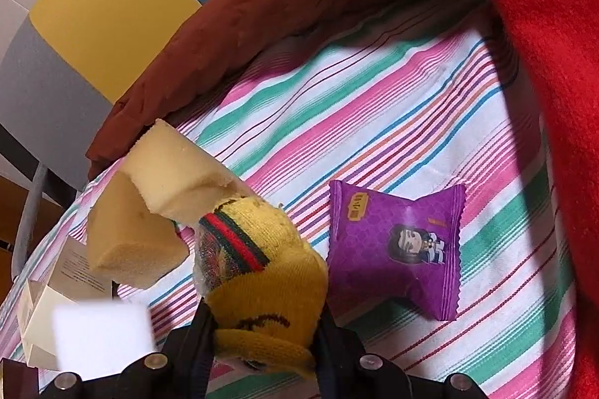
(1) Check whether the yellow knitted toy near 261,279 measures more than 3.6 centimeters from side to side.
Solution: yes
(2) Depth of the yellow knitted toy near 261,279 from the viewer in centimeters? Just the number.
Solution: 9.9
